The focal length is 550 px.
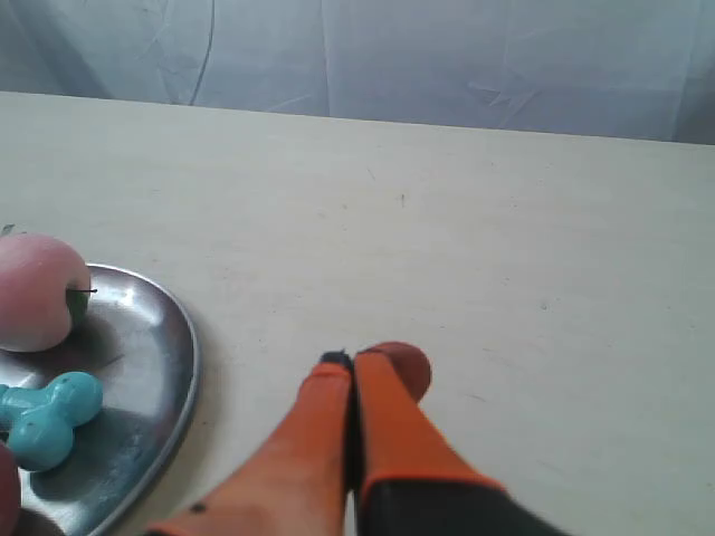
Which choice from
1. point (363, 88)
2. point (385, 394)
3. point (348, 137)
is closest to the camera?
point (385, 394)

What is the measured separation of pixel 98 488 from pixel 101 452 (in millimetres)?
23

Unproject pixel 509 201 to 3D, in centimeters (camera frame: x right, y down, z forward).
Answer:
(15.0, -4.3, 53.6)

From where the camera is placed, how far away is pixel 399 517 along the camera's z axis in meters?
0.06

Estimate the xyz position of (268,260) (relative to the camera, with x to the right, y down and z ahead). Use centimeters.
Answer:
(-7.3, 1.3, 46.2)

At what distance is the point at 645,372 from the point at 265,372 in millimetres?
246

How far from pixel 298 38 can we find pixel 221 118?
0.18m

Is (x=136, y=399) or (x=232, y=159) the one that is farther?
(x=232, y=159)

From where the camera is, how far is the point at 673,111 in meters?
0.72

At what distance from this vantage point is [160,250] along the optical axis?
0.48 meters

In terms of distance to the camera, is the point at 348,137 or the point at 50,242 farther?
the point at 348,137

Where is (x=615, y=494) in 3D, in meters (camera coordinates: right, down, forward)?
(0.136, 0.130, 0.292)

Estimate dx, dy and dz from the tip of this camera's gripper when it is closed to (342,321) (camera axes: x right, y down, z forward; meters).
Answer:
(-0.009, 0.023, 0.280)

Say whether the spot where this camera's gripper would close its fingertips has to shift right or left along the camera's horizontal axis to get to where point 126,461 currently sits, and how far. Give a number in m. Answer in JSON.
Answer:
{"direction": "left", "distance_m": 0.127}

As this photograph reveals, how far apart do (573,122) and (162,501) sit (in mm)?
696

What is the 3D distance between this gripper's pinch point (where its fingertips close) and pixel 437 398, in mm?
236

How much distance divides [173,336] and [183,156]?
11.87 inches

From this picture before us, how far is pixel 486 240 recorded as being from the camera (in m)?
0.48

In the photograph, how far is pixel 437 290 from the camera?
16.81 inches

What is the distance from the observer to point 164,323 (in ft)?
1.30

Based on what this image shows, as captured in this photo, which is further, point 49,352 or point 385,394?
point 49,352

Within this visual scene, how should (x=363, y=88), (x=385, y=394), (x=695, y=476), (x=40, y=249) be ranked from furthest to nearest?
(x=363, y=88), (x=40, y=249), (x=695, y=476), (x=385, y=394)

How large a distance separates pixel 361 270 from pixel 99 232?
242 mm

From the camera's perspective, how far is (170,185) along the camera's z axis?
0.57 metres

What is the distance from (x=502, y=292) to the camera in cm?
42.5

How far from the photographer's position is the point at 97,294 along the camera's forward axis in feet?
1.38

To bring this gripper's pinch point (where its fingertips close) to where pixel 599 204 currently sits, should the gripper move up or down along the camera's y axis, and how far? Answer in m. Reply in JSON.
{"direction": "up", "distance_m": 0.071}
